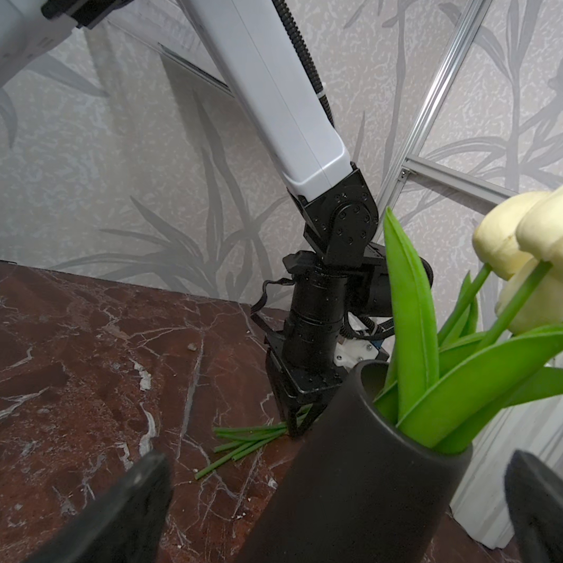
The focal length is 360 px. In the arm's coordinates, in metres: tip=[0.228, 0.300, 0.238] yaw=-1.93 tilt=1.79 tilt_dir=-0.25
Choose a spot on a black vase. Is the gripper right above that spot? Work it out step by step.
Black vase: at (359, 502)
Going straight down, the gripper lands: below the picture
Gap right in the picture ~ 0.042 m
Gap up in the picture ~ 0.059 m
Picture right, in the arm's axes = (cos(yaw), sin(yaw)) = (cos(-1.93), sin(-1.93)) = (-0.352, -0.936)
Picture up, in the arm's axes = (-sin(yaw), cos(yaw)) = (0.936, -0.352)
Move = gap right * picture right + gap up * picture up = 0.042 * (-0.352, -0.936) + 0.059 * (0.936, -0.352) = (0.040, -0.060) m
Goal = tip + move = (0.228, 0.300) + (0.040, -0.060) = (0.268, 0.240) m
Distance to move = sqrt(0.040**2 + (-0.060)**2) = 0.072 m
Lined up (within 0.02 m)? 0.072 >= 0.02, so no
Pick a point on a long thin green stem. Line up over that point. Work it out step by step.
Long thin green stem: at (525, 291)
Going straight down, the gripper lands: below the picture
Gap right in the picture ~ 0.065 m
Gap up in the picture ~ 0.066 m
Picture right, in the arm's axes = (cos(yaw), sin(yaw)) = (cos(-1.93), sin(-1.93)) = (-0.352, -0.936)
Picture up, in the arm's axes = (-sin(yaw), cos(yaw)) = (0.936, -0.352)
Move = gap right * picture right + gap up * picture up = 0.065 * (-0.352, -0.936) + 0.066 * (0.936, -0.352) = (0.039, -0.084) m
Goal = tip + move = (0.228, 0.300) + (0.039, -0.084) = (0.267, 0.216) m
Distance to move = sqrt(0.039**2 + (-0.084)**2) = 0.093 m
Lined up to begin with (within 0.02 m)? 0.093 >= 0.02, so no
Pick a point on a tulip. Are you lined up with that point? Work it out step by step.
Tulip: at (493, 240)
Going straight down, the gripper lands: below the picture
Gap right in the picture ~ 0.056 m
Gap up in the picture ~ 0.094 m
Picture right, in the arm's axes = (cos(yaw), sin(yaw)) = (cos(-1.93), sin(-1.93)) = (-0.352, -0.936)
Picture up, in the arm's axes = (-sin(yaw), cos(yaw)) = (0.936, -0.352)
Move = gap right * picture right + gap up * picture up = 0.056 * (-0.352, -0.936) + 0.094 * (0.936, -0.352) = (0.068, -0.086) m
Goal = tip + move = (0.228, 0.300) + (0.068, -0.086) = (0.296, 0.214) m
Distance to move = sqrt(0.068**2 + (-0.086)**2) = 0.110 m
Lined up (within 0.02 m)? 0.110 >= 0.02, so no
